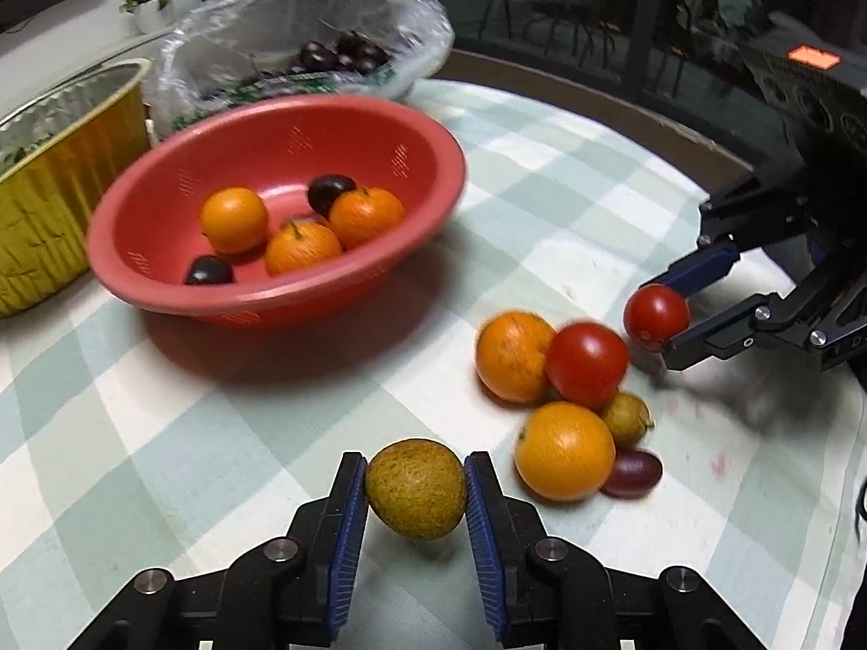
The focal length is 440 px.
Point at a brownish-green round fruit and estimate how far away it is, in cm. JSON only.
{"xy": [415, 488], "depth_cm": 10.5}
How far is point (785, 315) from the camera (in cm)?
13.1
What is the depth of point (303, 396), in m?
0.180
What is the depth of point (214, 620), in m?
0.063
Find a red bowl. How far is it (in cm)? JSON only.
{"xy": [407, 136], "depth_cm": 23.0}
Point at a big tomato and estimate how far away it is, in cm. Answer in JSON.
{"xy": [587, 364], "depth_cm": 14.0}
